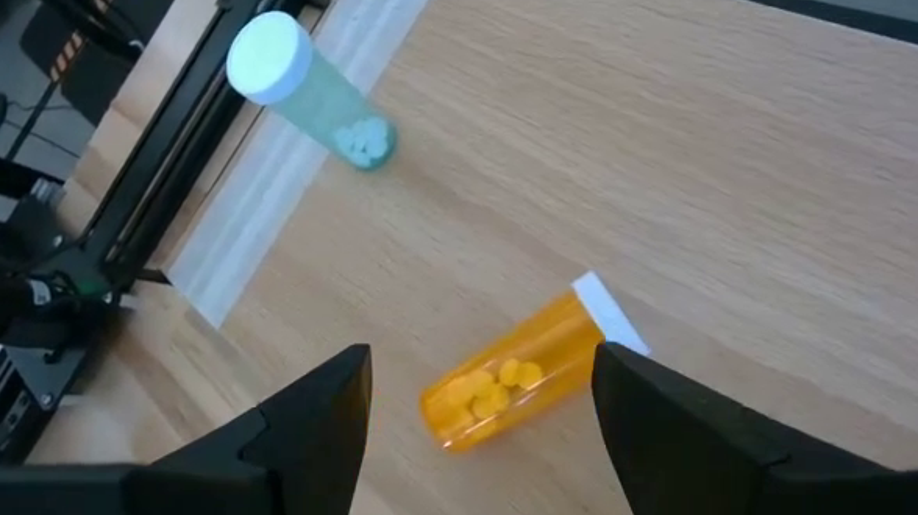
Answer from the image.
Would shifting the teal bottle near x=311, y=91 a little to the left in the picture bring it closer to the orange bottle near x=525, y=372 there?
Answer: No
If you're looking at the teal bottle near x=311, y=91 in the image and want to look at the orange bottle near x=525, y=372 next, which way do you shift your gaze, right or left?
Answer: Right
